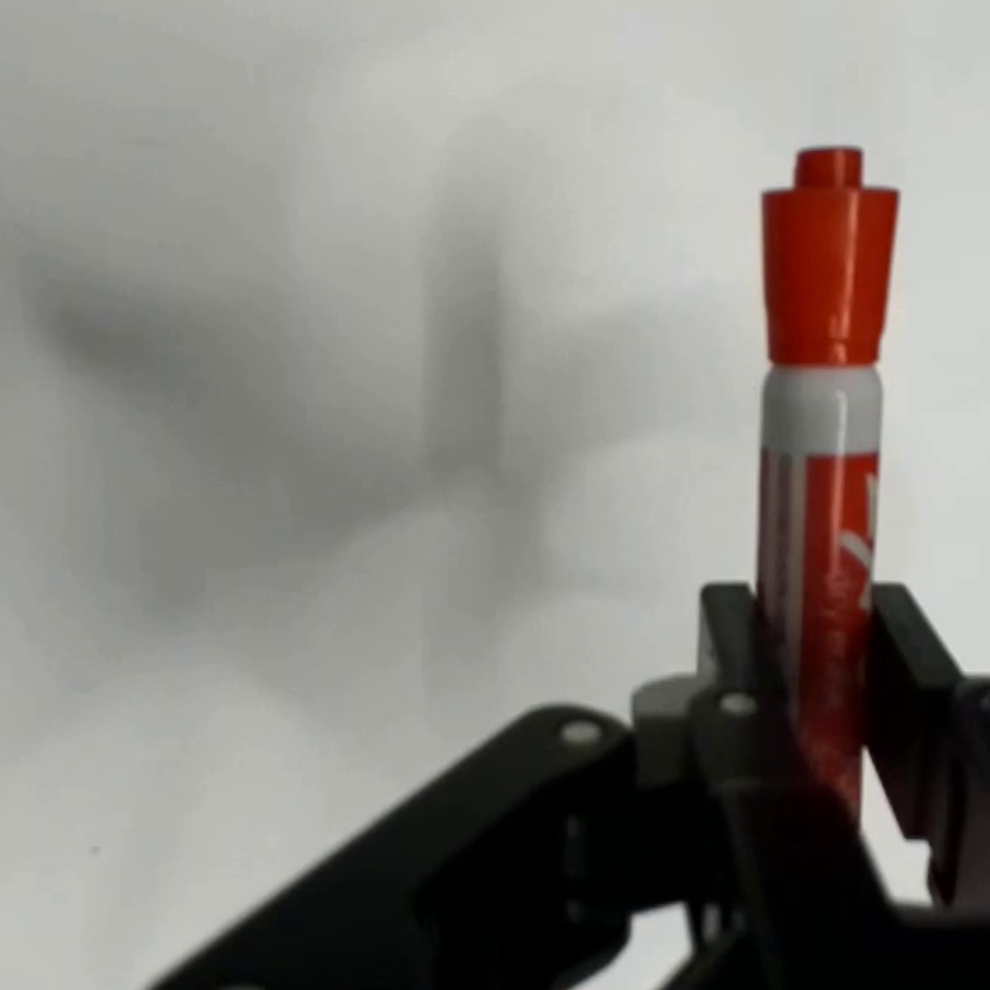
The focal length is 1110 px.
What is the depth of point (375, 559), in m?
0.265
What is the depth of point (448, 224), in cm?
24.7
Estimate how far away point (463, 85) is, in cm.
23.9
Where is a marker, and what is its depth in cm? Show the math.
Position in the image: (822, 408)
Edge pixels: (760, 476), (876, 483)
Apparent size = √((876 − 760)² + (483 − 476)²) = 116 px
Real size ≈ 1.6 cm
Distance = focal length × real size ÷ apparent size = 1110 × 1.6 ÷ 116 = 15.3 cm
